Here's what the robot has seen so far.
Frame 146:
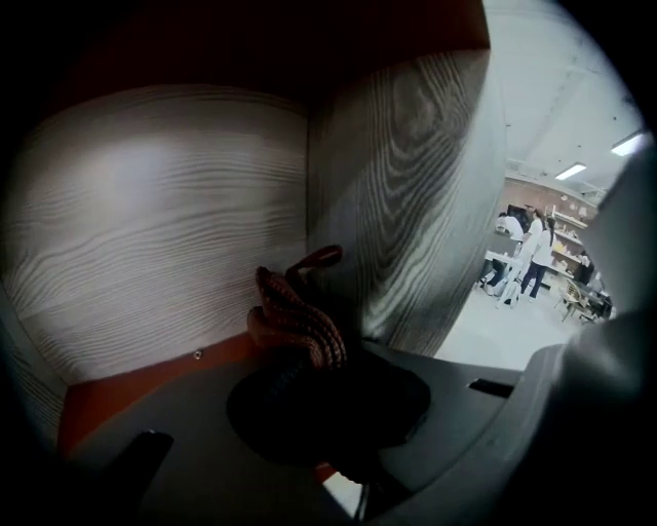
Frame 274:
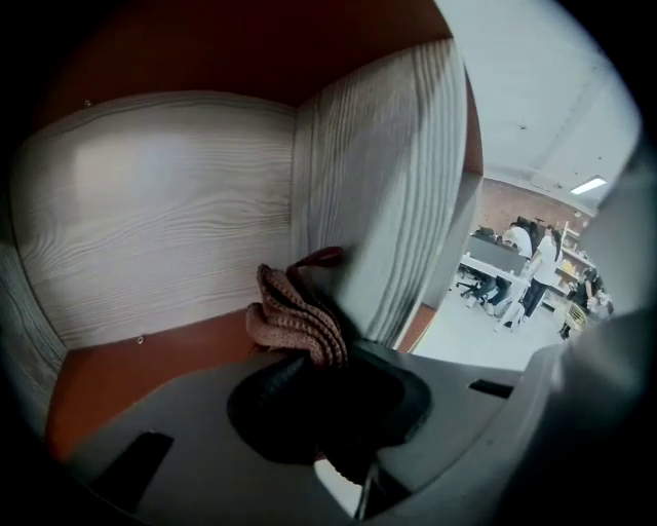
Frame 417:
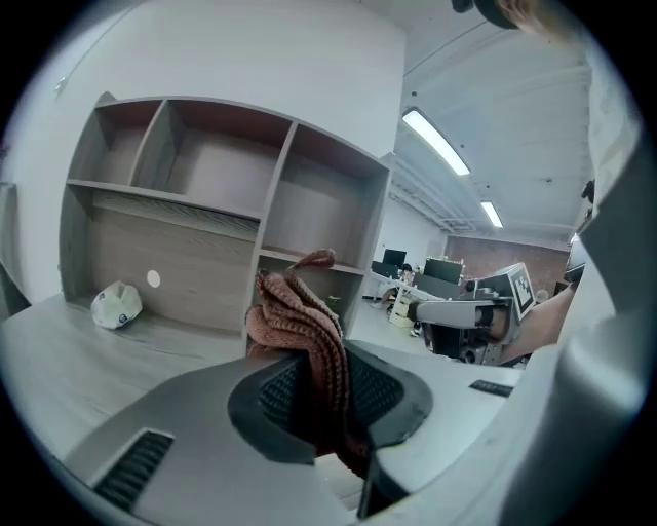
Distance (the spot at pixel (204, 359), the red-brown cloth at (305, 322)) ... 16 inches
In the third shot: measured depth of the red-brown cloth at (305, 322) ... 3 inches
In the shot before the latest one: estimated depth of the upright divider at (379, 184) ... 3 inches
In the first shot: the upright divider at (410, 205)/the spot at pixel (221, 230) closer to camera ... The upright divider at (410, 205)
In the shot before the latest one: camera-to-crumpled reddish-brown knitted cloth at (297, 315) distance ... 3 inches
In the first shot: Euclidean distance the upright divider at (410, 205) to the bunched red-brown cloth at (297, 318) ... 3 inches
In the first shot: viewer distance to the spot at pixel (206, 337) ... 4 inches
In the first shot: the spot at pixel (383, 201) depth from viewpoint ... 3 inches
